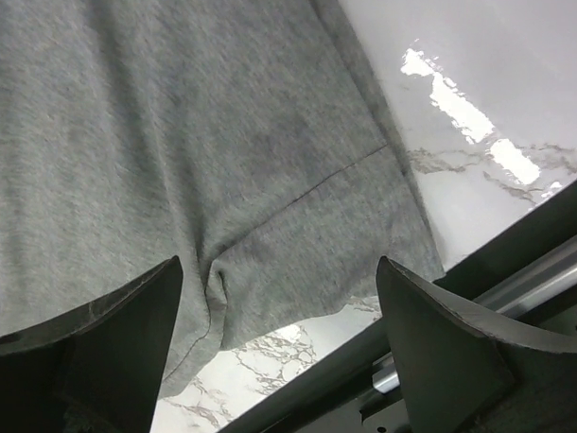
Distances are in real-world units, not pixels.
Could you work out the distance between the spot at pixel [356, 286] and the spot at pixel [143, 235]? Roughly is fine.
135 millimetres.
Which is further into the scene, the spot at pixel [74, 360] or the spot at pixel [143, 235]?
The spot at pixel [143, 235].
Please tell me the depth of the spot at pixel [572, 97] as seen from the camera. Roughly is fine.
158 millimetres.
Given the spot at pixel [492, 382] and the spot at pixel [356, 286], return the one closer to the camera.
The spot at pixel [492, 382].
Could you work out the distance between the spot at pixel [74, 360] and the spot at pixel [348, 136]? Roughly is fine.
149 millimetres.
How far does the spot at pixel [475, 364] lie from the point of view of this shot? Roughly is fine.
74 millimetres.
What is the depth value of the spot at pixel [348, 136]? Roughly is fine.
183 millimetres.
